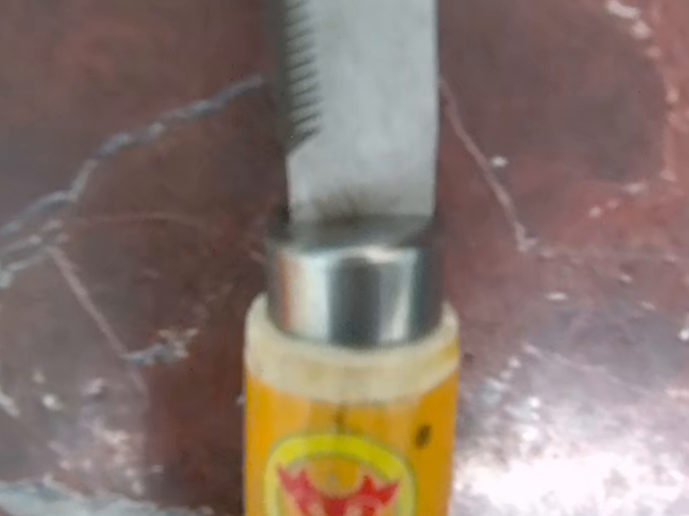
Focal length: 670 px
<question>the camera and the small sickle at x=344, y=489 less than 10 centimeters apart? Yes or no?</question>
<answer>yes</answer>
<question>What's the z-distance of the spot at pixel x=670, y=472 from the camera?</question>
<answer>roughly 8.7 centimeters</answer>
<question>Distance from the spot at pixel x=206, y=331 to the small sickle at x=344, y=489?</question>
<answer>roughly 2.7 centimeters</answer>
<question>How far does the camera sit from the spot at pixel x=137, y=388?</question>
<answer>roughly 8.0 centimeters</answer>
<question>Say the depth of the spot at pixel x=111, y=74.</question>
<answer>roughly 6.8 centimeters</answer>
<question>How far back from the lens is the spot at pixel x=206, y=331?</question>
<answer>roughly 7.8 centimeters</answer>
